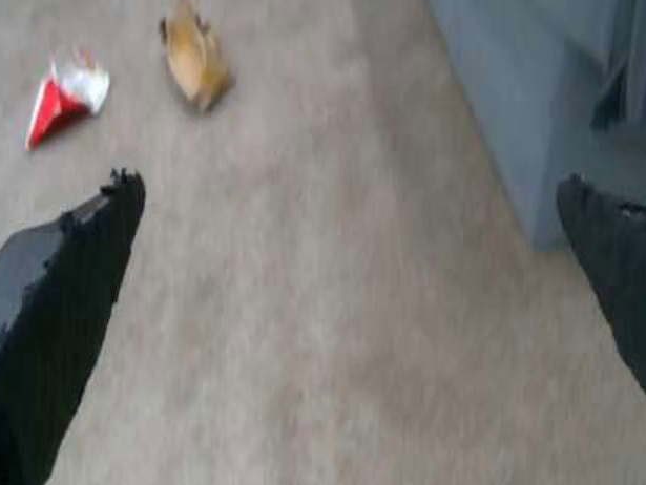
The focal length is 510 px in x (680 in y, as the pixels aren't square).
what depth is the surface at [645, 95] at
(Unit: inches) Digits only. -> 13.2
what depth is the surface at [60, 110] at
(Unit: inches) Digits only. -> 27.6
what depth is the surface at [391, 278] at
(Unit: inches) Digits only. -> 20.3
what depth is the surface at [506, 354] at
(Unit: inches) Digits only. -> 17.9
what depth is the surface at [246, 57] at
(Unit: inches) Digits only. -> 31.3
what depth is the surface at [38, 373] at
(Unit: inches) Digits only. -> 3.1
